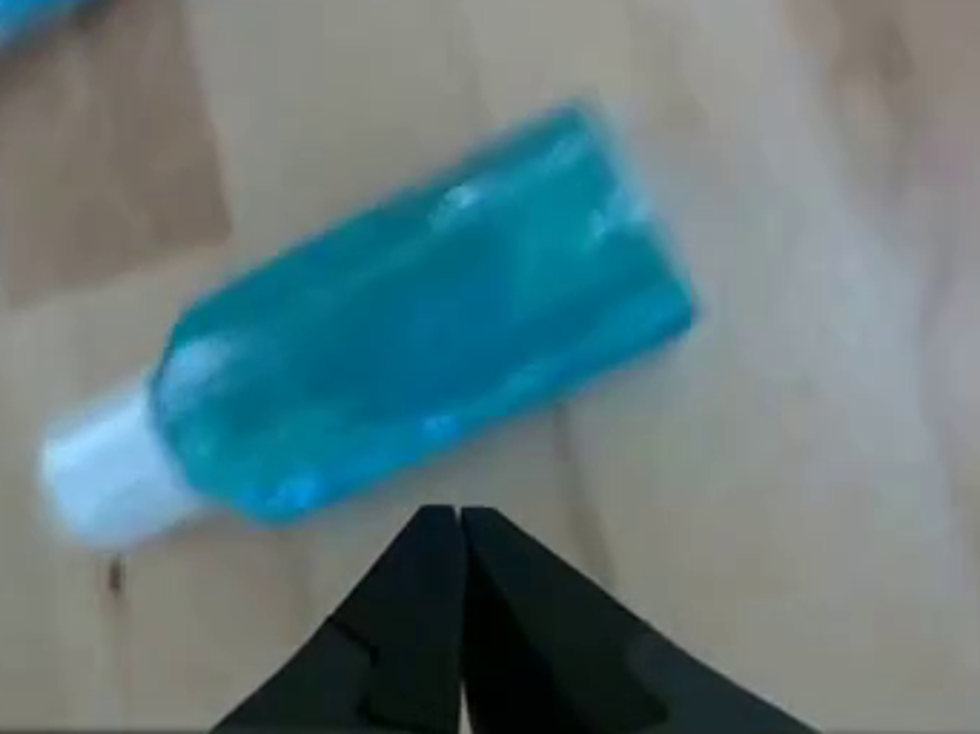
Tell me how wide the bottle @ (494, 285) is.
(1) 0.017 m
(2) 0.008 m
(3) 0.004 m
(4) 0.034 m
4
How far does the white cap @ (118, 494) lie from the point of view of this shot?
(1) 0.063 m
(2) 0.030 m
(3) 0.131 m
3
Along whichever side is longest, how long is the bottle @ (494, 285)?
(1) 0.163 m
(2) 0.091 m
2
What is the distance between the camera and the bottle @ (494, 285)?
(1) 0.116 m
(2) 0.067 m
1
